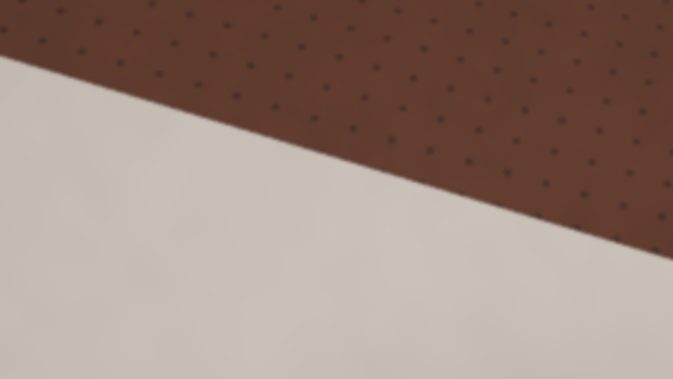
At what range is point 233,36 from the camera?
1.537 feet

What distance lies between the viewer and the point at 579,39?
1.548 ft

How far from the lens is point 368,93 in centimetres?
45.4

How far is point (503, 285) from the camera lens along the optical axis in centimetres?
40.5
